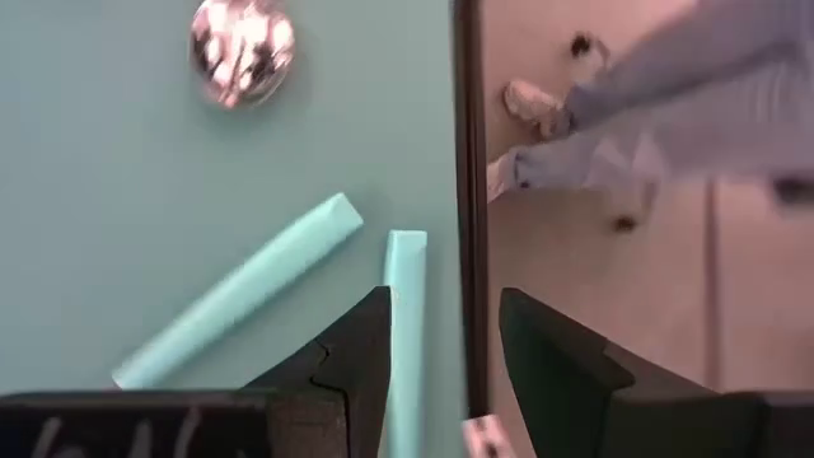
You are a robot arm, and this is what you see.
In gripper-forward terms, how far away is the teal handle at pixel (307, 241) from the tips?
Approximately 7.1 cm
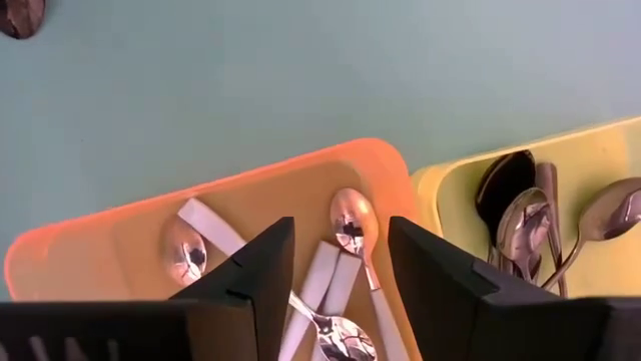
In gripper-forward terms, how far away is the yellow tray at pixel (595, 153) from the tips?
Approximately 12.7 cm
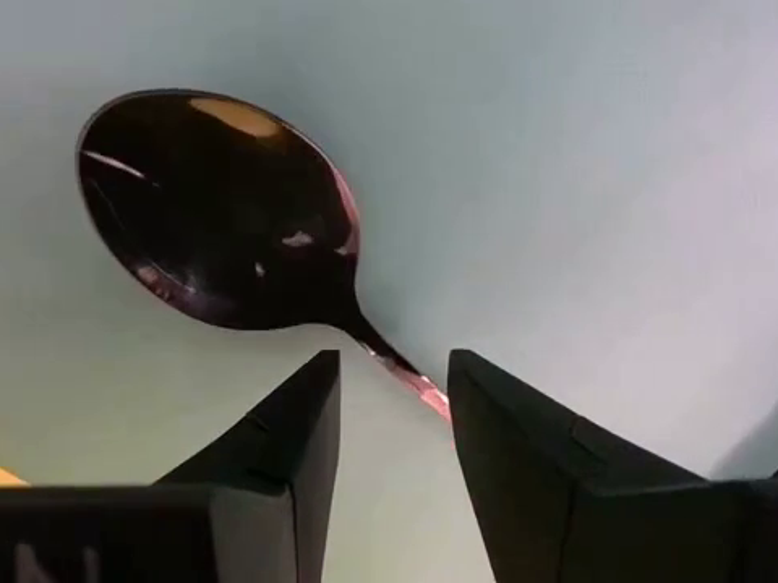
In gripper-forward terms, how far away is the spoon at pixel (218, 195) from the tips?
Approximately 0.8 cm
